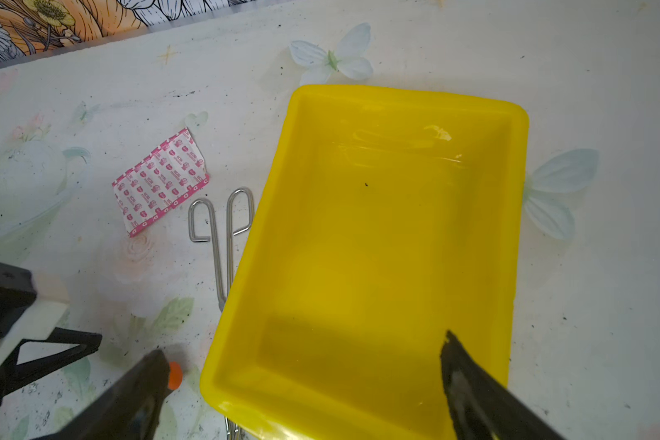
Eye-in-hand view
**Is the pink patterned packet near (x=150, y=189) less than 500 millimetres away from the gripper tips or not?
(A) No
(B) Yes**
B

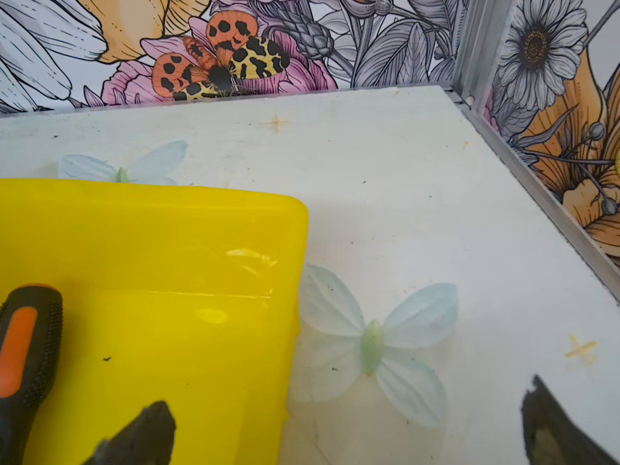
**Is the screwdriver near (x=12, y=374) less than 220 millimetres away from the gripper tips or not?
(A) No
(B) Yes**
B

